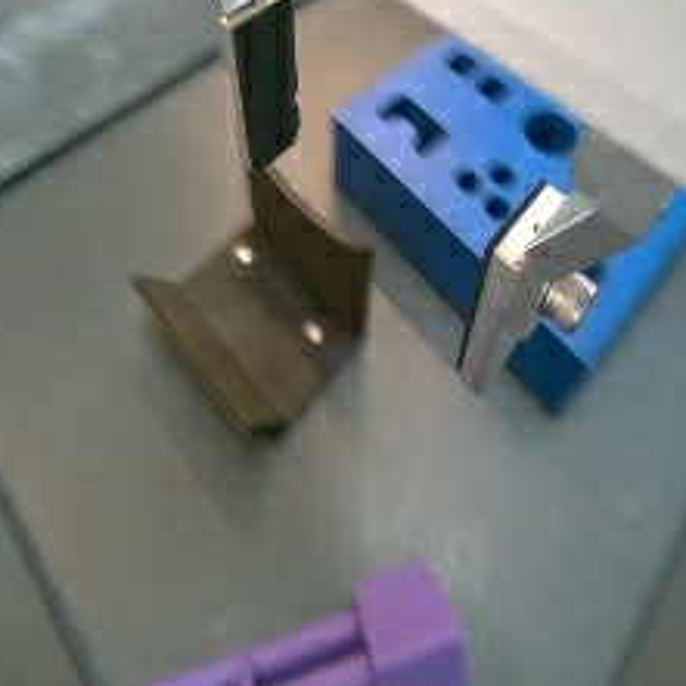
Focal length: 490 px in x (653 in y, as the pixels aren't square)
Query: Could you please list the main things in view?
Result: Gripper fingers, dark bracket, blue block, purple part, grey surface
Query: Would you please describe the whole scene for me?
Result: Two metal gripper fingers reach in over a grey work surface, near a dark, angled bracket with two small shiny spots. A blue block with several holes and cutouts sits at the upper right. Part of a purple object shows at the bottom edge.
Query: Which is further into the scene, pixel (175, 473) or pixel (495, 162)? Use a full sentence.
Result: Out of pixel (175, 473) and pixel (495, 162), the one further from the camera is pixel (495, 162).
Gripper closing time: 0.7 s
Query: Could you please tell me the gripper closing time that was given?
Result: 0.7 s
Query: Not the pixel distance, the real one: how far is the dark fixture at pixel (265, 324) from pixel (659, 619)? Use a full sentence.
Result: The Euclidean distance from the dark fixture at pixel (265, 324) to pixel (659, 619) measures 269 mm.
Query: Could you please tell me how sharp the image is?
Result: Somewhat soft and blurry
Query: Which has the larger depth value, pixel (659, 619) or pixel (395, 327)? Use a full sentence.
Result: Comparing how far pixel (659, 619) and pixel (395, 327) are from the camera, the farther is pixel (395, 327).
